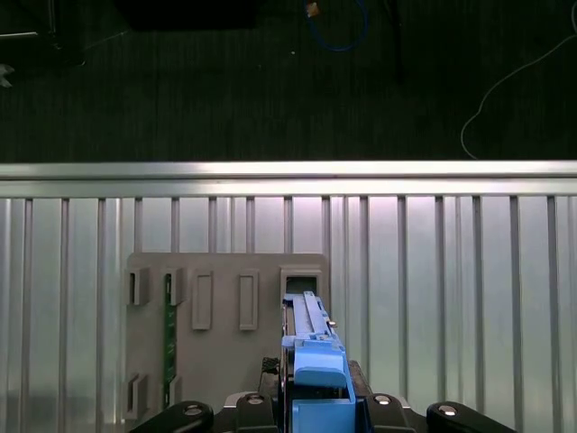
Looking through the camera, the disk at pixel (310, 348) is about 13.4 centimetres away.
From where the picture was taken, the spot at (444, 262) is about 37.2 centimetres away.
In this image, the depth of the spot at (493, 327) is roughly 37.0 centimetres.
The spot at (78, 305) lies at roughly 37.1 centimetres from the camera.
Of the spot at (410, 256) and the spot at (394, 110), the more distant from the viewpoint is the spot at (394, 110).
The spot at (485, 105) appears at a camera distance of 117.2 centimetres.
